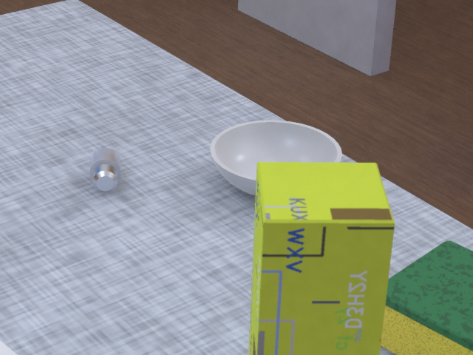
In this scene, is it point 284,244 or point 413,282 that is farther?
point 413,282

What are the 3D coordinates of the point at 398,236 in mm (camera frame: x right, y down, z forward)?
(102, 37, 704)

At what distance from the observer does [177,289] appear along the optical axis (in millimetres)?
647

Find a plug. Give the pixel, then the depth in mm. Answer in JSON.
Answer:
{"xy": [105, 169], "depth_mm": 729}

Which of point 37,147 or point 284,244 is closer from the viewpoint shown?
point 284,244

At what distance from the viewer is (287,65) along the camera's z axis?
3.230 meters

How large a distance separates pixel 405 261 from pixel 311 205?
1.094ft

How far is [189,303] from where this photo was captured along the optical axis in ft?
2.085

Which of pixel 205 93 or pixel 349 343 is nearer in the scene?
pixel 349 343

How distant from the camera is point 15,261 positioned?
0.667m

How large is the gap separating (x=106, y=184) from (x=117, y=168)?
0.65 inches

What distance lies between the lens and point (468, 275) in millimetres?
608

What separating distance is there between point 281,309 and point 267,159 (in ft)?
1.355

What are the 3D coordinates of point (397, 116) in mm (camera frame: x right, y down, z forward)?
(427, -161, 2963)

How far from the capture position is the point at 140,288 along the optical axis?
2.122ft

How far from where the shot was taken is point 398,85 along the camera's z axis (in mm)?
3134

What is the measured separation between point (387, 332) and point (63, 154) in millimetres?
291

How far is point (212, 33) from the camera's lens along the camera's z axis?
3.421 metres
